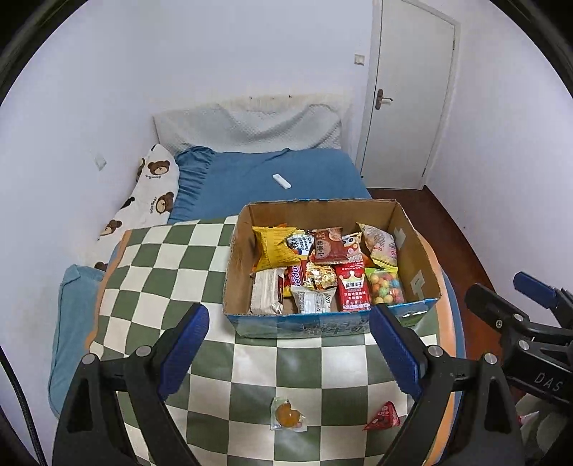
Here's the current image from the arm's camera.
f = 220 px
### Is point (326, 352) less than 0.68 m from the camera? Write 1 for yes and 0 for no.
1

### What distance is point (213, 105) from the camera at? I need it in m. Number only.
1.356

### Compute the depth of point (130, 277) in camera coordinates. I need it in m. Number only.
0.440

